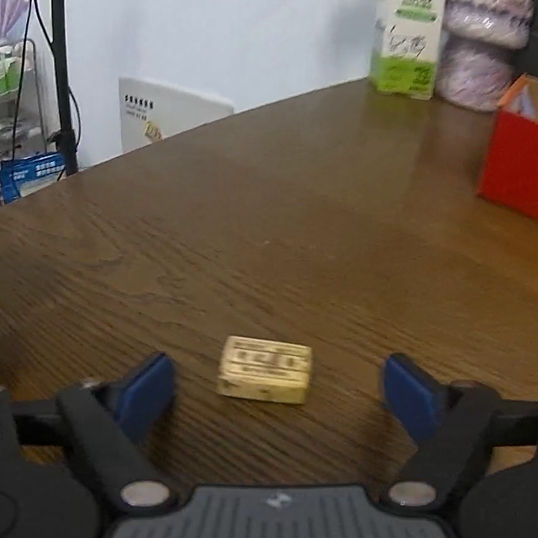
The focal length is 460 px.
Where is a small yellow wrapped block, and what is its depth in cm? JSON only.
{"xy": [266, 367], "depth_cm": 16.0}
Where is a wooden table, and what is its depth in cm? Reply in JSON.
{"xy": [341, 210], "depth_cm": 28.2}
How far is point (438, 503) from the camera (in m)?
0.054
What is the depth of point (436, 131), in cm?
43.1
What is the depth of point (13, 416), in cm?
7.4
